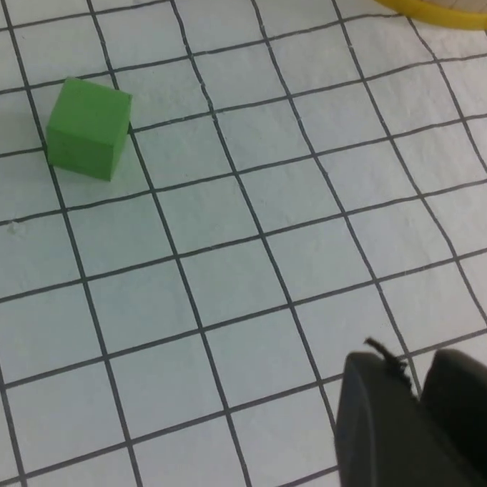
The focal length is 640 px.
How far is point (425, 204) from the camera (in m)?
0.381
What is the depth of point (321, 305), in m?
0.352
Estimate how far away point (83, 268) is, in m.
0.342
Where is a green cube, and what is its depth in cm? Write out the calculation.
Pixel: (89, 128)
Endpoints: (76, 172), (100, 84)
Apparent size = sqrt((100 - 76)^2 + (172 - 84)^2) = 91 px
Real size: about 4.9 cm
Distance from the camera = focal length * real size / apparent size = 640 * 4.9 / 91 = 34.5 cm
